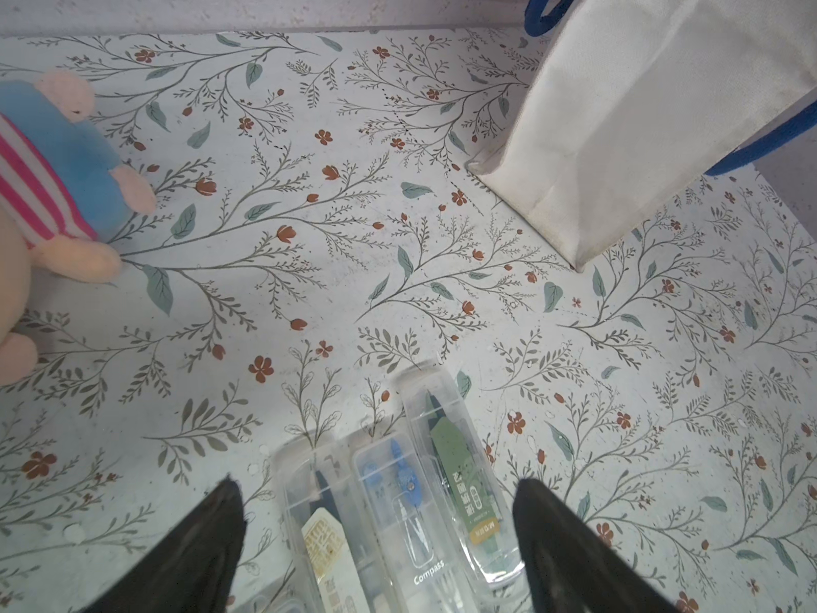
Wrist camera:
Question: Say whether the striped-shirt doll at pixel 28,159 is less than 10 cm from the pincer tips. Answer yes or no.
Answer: no

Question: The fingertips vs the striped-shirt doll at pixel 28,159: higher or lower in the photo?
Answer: lower

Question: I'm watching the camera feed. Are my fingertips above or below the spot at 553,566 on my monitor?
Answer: above

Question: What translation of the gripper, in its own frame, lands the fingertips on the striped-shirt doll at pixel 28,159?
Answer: 19.2 cm to the left, then 6.9 cm up, then 13.2 cm forward

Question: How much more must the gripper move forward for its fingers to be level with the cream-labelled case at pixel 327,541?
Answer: about 5.5 cm

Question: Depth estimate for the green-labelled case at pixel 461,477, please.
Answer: about 22.6 cm

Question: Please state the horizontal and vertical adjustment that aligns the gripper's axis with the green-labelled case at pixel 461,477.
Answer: 4.7 cm to the right, then 11.1 cm down

